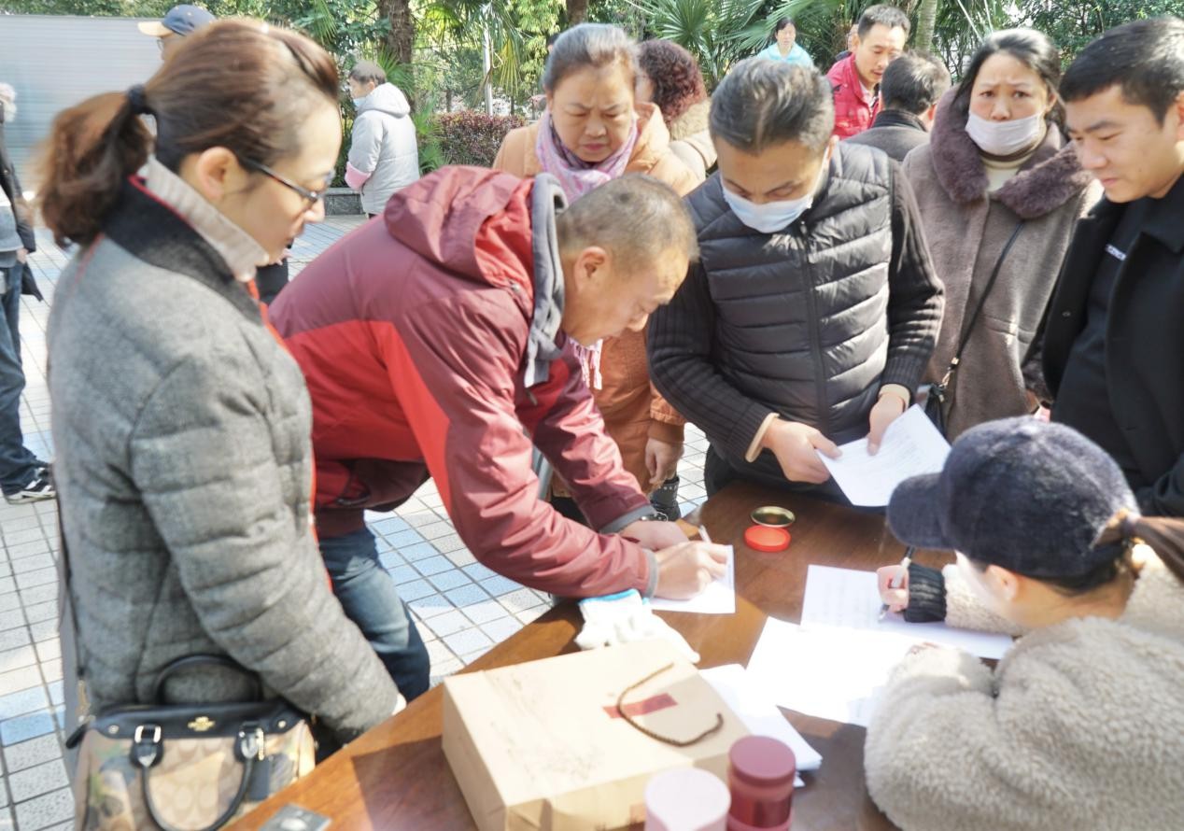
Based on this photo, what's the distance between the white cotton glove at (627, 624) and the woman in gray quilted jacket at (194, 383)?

0.66 metres or so.

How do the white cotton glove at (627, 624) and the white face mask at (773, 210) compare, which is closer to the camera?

The closer one is the white cotton glove.

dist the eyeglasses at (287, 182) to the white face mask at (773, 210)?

Best guess: 0.82 metres.

